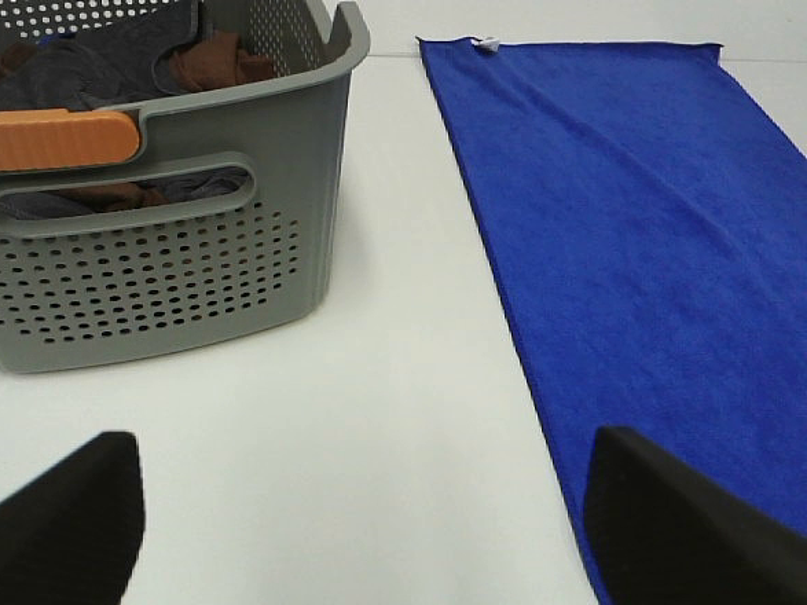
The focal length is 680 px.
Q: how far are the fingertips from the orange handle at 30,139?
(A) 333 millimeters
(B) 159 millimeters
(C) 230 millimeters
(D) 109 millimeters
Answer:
(C)
